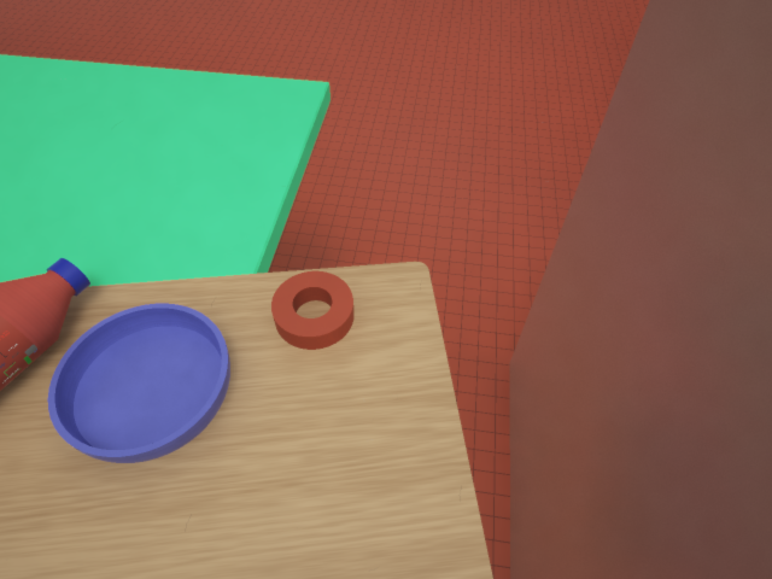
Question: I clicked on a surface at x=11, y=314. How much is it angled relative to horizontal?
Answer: ~37 deg

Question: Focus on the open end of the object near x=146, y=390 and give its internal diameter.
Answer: ~12cm

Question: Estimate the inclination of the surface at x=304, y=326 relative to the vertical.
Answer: ~90 deg

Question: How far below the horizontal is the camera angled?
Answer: ~52 deg

